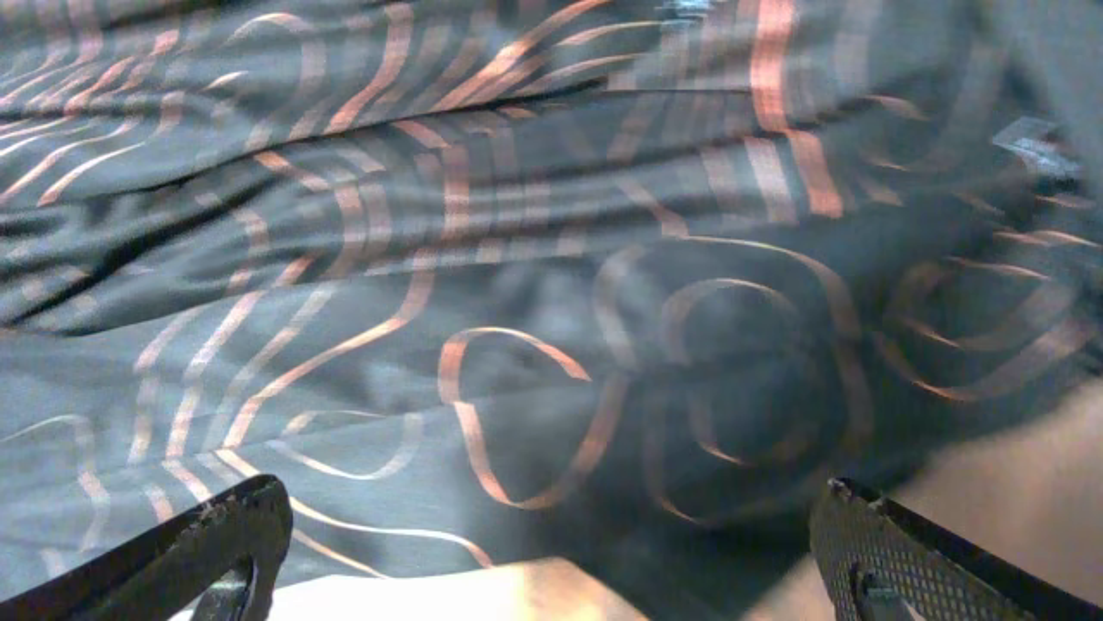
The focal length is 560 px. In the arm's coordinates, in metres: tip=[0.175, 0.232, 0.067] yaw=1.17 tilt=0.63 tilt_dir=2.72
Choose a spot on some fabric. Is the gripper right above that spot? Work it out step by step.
Fabric: at (554, 269)
Spot straight below the gripper: (548, 472)
Gap right in the image ≈ 0.001 m
Gap up in the image ≈ 0.054 m
Image right, in the arm's axes = (cos(yaw), sin(yaw)) = (cos(1.17), sin(1.17)) = (0.390, 0.921)
Image up, in the arm's axes = (-sin(yaw), cos(yaw)) = (-0.921, 0.390)
Move = gap right × image right + gap up × image up = 0.001 × (0.390, 0.921) + 0.054 × (-0.921, 0.390) = (-0.049, 0.022) m
New position = tip + move = (0.175, 0.232) + (-0.049, 0.022) = (0.126, 0.254) m
Length of the move = √((-0.049)² + 0.022²) = 0.054 m
Lined up (within 0.02 m)? 0.054 ≥ 0.02, so no
